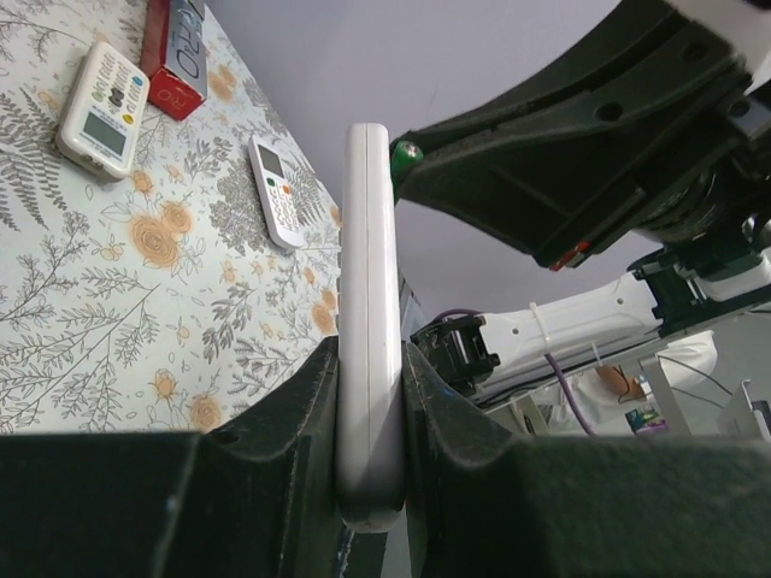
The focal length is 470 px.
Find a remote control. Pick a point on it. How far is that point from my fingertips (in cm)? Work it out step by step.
Where the fingertips would meet: pixel (371, 350), depth ≈ 14.9 cm
Remote control: pixel (98, 137), depth ≈ 33.4 cm
Forward = object depth - fingertip depth = 33.4 - 14.9 = 18.5 cm
Right of the fingertips ≈ -19.7 cm
Down from the fingertips ≈ -12.9 cm
Straight-line distance = sqrt(forward^2 + right^2 + down^2) = sqrt(18.5^2 + (-19.7)^2 + (-12.9)^2) = 29.9 cm
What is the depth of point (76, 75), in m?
0.370
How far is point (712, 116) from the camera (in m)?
0.169
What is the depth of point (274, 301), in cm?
47.7
